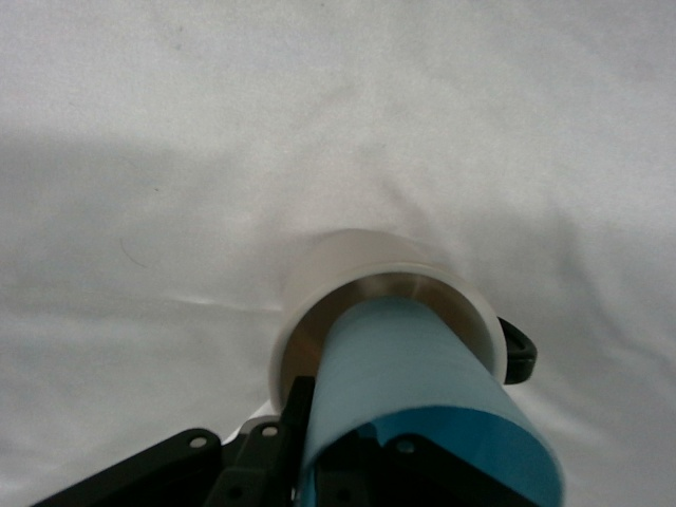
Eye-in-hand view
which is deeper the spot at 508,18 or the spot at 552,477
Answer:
spot at 508,18
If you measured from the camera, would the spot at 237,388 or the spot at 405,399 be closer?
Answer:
spot at 405,399
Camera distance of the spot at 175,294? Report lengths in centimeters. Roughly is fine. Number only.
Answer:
23
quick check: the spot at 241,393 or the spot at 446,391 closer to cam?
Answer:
spot at 446,391
